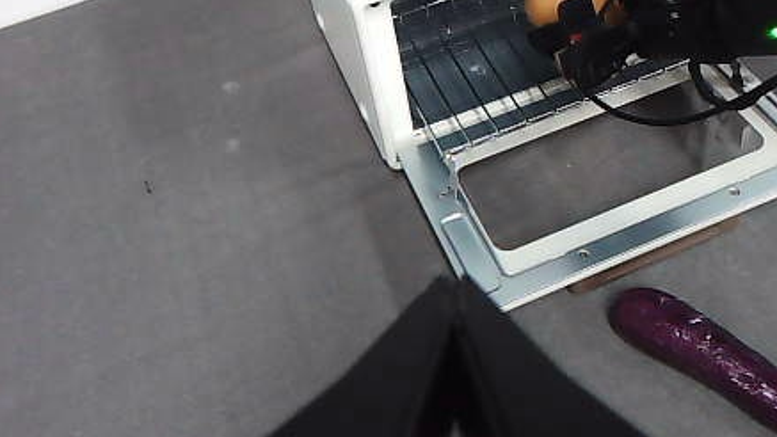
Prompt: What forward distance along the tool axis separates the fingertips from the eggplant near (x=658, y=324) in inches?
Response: 13.7in

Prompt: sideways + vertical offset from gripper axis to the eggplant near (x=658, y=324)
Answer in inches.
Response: 5.3in right, 8.9in down

